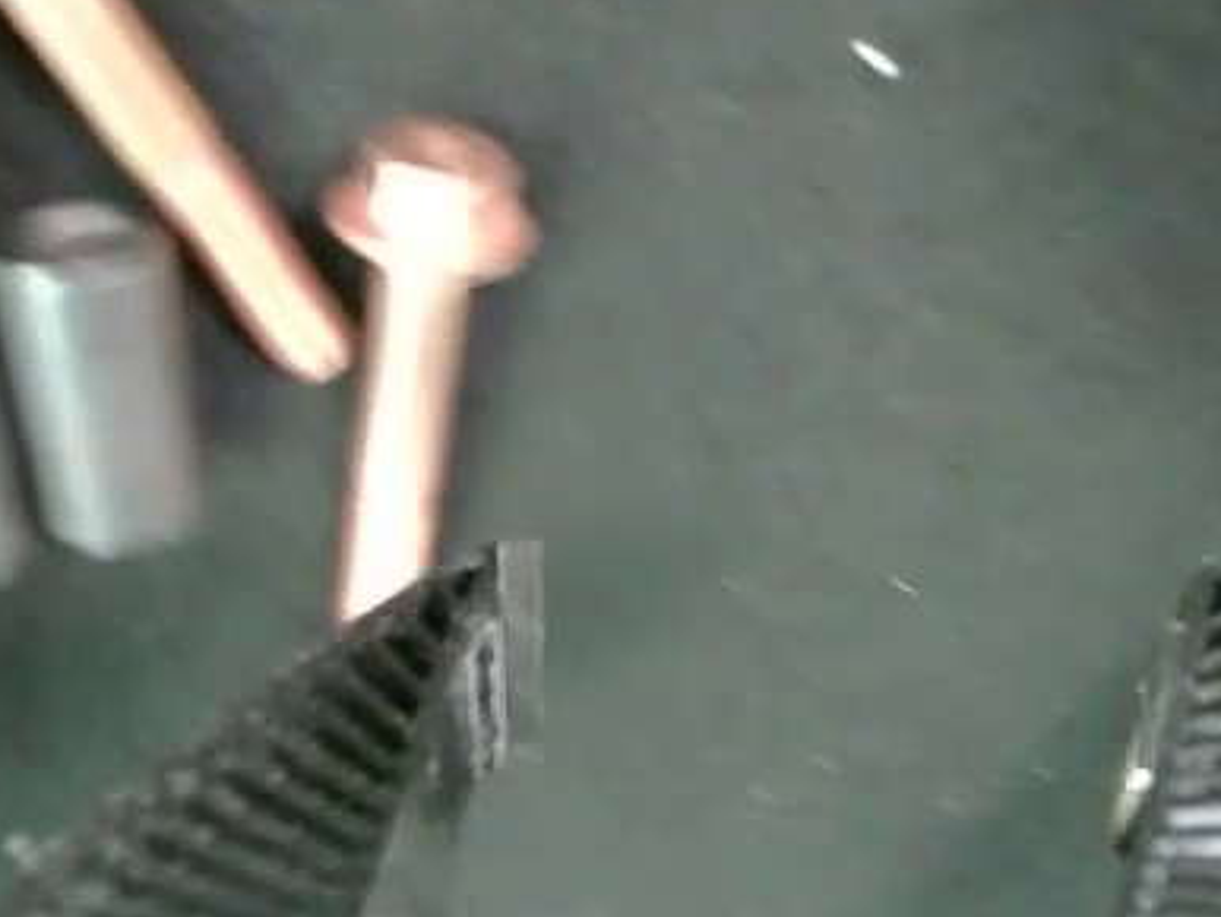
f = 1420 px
**Question:** In photo terms, if a rope tied to the dark cylinder located at [83, 276] is pulled rightwards, does the dark cylinder located at [83, 276] move away from the centre or toward the centre?
A: away from the centre
B: toward the centre
**Answer:** B

**Question:** Looking at this photo, which side of the copper-coloured hex flange bolt located at [428, 203] holds the dark cylinder located at [83, 276], right or left?
A: left
B: right
**Answer:** A

